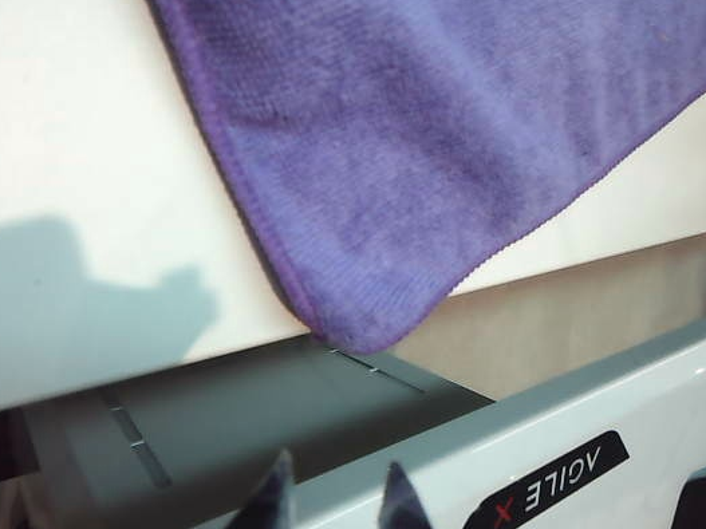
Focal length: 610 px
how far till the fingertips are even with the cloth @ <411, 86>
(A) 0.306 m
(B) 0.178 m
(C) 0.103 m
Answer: (C) 0.103 m
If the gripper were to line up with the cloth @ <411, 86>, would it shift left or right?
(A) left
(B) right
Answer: (B) right
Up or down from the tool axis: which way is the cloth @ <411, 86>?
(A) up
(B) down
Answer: (A) up
